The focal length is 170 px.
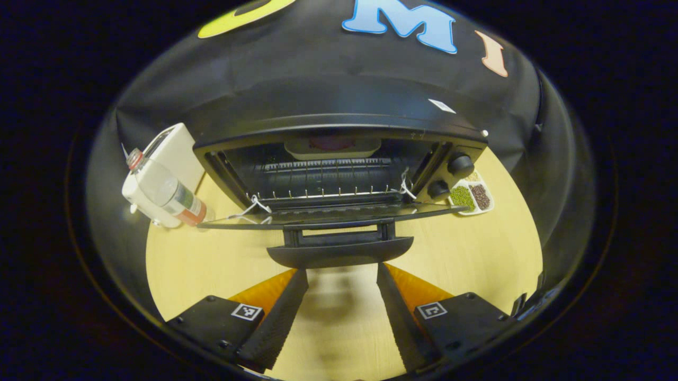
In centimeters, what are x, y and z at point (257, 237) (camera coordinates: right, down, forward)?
(-13.1, 7.9, 24.0)

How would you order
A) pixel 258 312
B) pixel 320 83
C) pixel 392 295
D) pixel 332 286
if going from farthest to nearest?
pixel 332 286, pixel 320 83, pixel 392 295, pixel 258 312

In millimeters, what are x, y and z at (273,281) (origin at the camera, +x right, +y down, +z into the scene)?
(-53, 78, 111)

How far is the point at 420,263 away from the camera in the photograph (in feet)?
0.714

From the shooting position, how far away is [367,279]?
207mm

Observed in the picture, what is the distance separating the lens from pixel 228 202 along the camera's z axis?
0.915 feet

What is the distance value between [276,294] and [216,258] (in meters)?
0.211

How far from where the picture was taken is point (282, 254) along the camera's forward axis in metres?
0.106

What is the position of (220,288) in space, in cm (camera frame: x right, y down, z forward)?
(-19.4, 17.4, 18.3)

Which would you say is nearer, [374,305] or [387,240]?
[387,240]

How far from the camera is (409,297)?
3.19 inches

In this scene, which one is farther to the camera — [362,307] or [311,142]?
[311,142]

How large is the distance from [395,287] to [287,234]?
0.292 ft

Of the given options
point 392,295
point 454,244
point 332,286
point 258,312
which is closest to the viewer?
point 258,312

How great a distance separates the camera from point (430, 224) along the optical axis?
0.257 metres

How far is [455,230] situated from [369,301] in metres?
0.202

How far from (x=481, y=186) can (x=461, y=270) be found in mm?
222

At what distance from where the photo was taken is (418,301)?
0.074 metres

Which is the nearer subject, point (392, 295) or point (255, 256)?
point (392, 295)

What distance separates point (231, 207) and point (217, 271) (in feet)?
0.457

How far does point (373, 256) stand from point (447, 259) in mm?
200

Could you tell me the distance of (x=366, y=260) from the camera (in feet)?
0.370

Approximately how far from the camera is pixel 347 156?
0.271 metres
